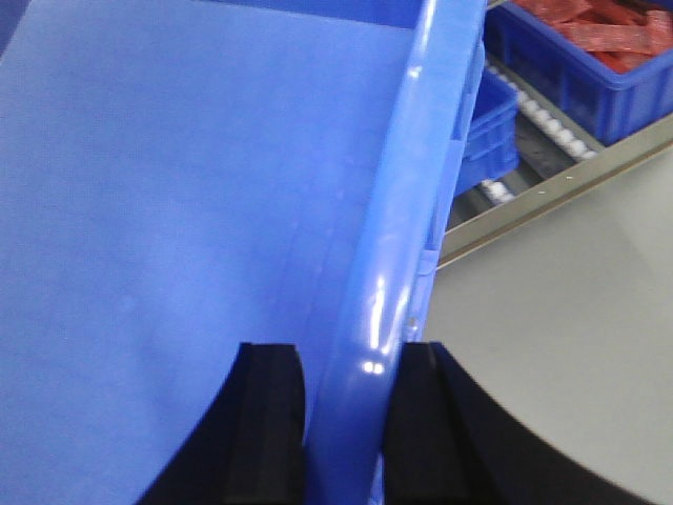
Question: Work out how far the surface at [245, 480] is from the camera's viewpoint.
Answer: Roughly 7.5cm

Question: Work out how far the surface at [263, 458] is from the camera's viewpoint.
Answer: Roughly 8.0cm

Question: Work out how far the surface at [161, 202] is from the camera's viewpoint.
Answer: Roughly 30.5cm

